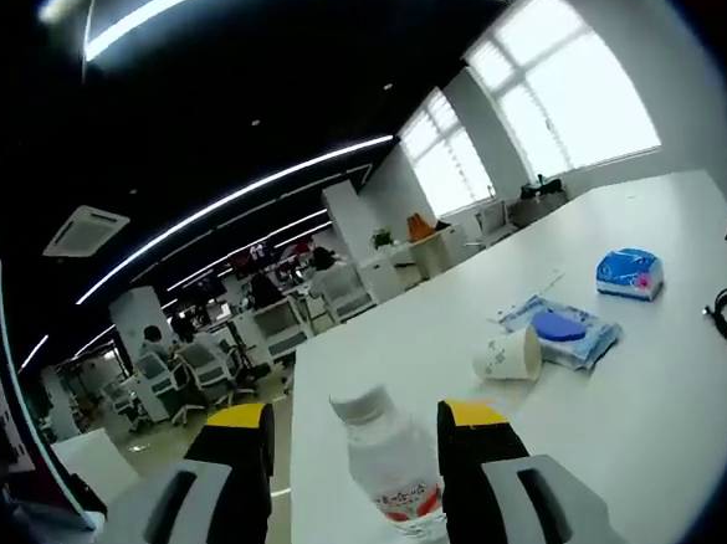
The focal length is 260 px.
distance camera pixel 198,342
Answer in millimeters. approximately 2433 mm
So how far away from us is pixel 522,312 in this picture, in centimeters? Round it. approximately 43 cm
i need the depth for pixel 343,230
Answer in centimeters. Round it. approximately 495 cm
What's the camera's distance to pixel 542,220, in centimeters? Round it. approximately 124 cm
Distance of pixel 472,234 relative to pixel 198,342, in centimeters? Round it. approximately 381 cm
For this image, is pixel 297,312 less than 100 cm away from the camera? no
